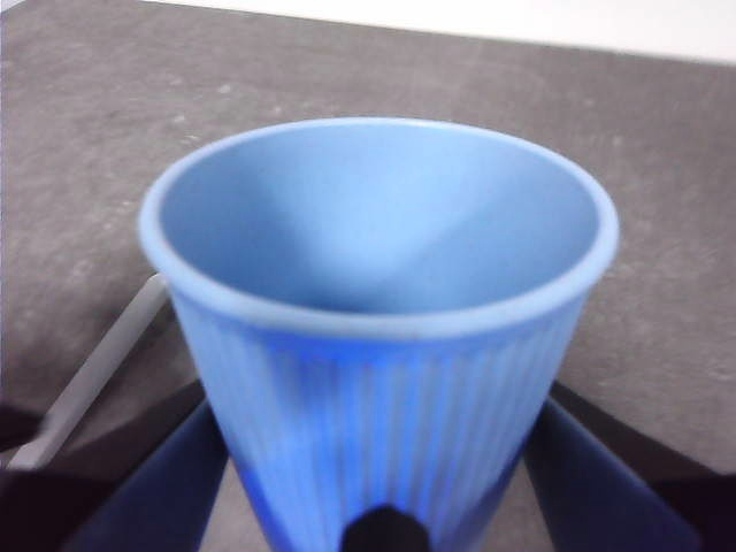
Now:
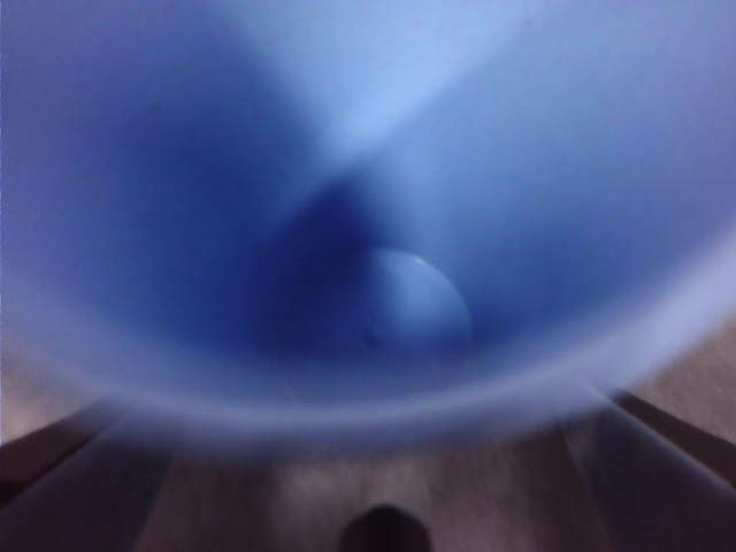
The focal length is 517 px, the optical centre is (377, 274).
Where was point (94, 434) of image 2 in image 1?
on the gripper
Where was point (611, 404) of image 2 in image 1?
on the gripper
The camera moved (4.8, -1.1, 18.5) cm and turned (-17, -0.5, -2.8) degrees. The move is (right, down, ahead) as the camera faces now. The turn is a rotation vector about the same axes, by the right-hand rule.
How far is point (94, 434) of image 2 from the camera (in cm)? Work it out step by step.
Match in image 1: it moves with the camera, so can't triangulate
Estimated depth: about 9.1 cm
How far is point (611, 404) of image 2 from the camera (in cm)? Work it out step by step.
Match in image 1: it moves with the camera, so can't triangulate
Estimated depth: about 10.9 cm
